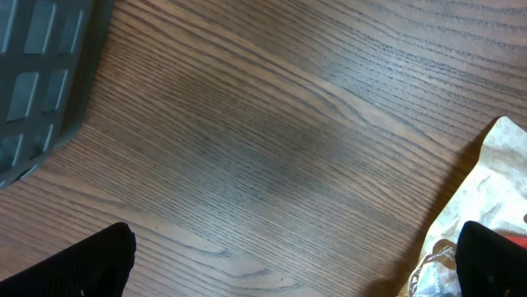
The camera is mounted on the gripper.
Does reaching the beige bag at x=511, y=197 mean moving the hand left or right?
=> Right
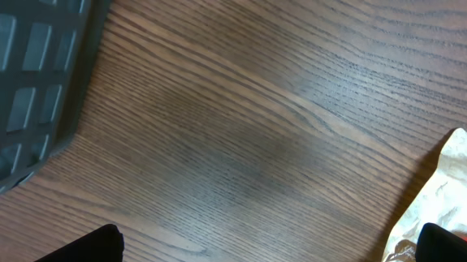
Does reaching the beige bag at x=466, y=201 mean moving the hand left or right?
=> Right
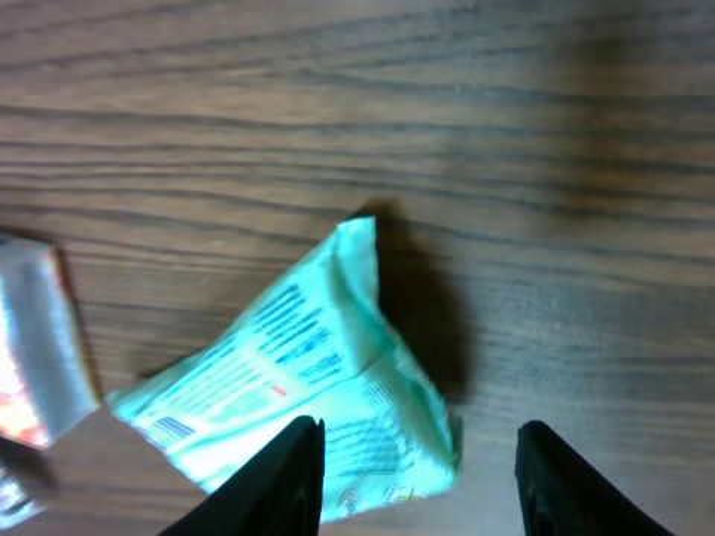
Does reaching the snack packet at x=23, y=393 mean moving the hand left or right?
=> Left
